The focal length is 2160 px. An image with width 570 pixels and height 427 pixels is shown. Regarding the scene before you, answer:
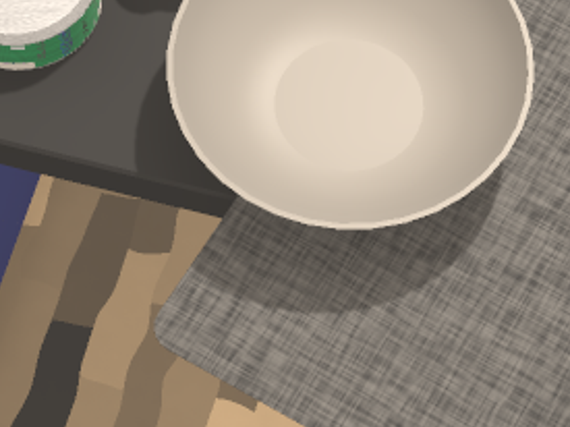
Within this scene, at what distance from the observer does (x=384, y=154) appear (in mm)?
1133

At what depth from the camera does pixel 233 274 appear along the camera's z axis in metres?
1.108

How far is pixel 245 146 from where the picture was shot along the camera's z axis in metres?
1.126

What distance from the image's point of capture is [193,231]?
82.26 inches

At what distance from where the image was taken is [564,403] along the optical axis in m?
1.078

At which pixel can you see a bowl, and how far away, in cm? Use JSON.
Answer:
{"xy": [351, 69], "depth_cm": 115.5}

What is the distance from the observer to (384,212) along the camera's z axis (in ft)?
3.599
